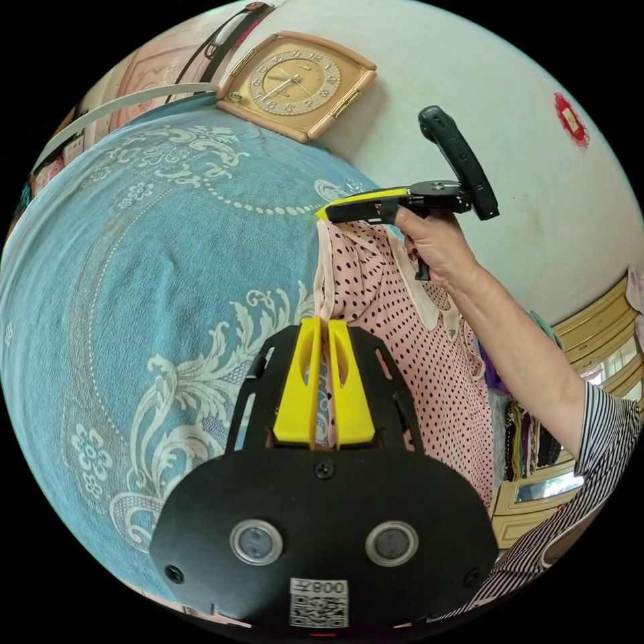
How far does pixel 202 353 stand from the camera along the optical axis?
0.132m

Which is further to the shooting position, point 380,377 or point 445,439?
point 445,439

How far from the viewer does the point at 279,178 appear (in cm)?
26.1

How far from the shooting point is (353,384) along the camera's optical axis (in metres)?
0.080

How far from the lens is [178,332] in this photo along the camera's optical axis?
4.89 inches

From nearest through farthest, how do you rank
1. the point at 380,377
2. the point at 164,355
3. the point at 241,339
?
the point at 380,377, the point at 164,355, the point at 241,339

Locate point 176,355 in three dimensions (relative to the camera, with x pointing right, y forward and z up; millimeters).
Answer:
(-115, 118, -22)

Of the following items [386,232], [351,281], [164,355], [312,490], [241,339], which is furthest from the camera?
[386,232]

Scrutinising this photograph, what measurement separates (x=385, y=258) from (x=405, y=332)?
133 mm

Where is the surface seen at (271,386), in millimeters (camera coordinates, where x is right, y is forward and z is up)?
(-23, 78, -26)

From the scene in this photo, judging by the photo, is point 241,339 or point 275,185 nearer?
point 241,339

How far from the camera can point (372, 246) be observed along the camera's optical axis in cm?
29.1

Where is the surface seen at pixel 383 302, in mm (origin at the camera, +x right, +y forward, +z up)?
(87, 266, 38)

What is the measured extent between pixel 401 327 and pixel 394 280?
84 millimetres

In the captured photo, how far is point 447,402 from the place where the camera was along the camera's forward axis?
285 millimetres

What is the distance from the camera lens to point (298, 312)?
0.641ft

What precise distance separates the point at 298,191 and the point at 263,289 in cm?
21.7

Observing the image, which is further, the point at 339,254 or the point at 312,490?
the point at 339,254

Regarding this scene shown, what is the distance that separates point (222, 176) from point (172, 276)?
0.623 ft

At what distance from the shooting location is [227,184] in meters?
0.199

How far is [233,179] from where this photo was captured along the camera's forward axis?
20.9cm

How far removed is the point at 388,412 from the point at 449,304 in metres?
0.484

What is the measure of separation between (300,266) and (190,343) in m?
0.146
